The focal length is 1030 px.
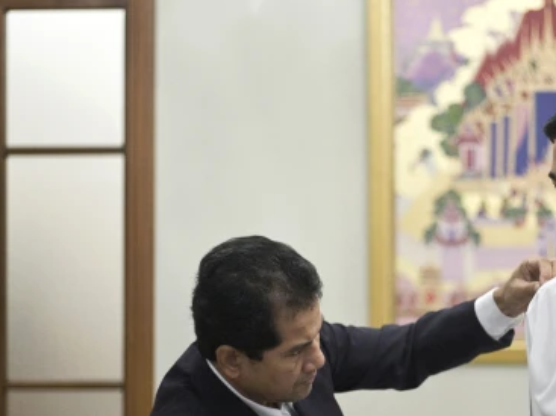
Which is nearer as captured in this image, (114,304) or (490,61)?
(490,61)

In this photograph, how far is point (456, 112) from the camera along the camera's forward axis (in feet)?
9.90

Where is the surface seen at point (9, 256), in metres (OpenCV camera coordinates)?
(-0.92, 0.17, 3.66)

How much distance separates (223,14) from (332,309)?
0.93 m

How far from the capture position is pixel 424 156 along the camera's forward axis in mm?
3023

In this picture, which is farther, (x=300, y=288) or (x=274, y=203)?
(x=274, y=203)

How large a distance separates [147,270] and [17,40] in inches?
40.5

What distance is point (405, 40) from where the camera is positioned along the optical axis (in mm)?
3042

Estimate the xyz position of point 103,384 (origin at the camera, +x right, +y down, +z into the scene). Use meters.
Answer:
(-0.59, 0.60, 3.53)

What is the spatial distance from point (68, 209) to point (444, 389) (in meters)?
1.45

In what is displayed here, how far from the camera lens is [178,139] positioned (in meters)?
3.14

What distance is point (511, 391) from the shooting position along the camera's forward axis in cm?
299

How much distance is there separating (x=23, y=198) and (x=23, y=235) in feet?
0.41

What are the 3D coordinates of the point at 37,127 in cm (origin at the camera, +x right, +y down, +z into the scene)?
(-81, -27, 363)

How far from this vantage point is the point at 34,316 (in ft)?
11.9

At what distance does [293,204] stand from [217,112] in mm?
355

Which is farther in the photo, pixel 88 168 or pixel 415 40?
pixel 88 168

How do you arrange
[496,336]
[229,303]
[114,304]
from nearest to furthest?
1. [229,303]
2. [496,336]
3. [114,304]

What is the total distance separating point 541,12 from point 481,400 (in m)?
1.15

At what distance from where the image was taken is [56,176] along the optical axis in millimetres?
3625

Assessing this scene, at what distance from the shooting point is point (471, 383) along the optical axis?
3.01 meters

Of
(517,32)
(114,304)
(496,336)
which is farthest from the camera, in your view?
(114,304)

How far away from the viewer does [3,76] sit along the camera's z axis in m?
3.61
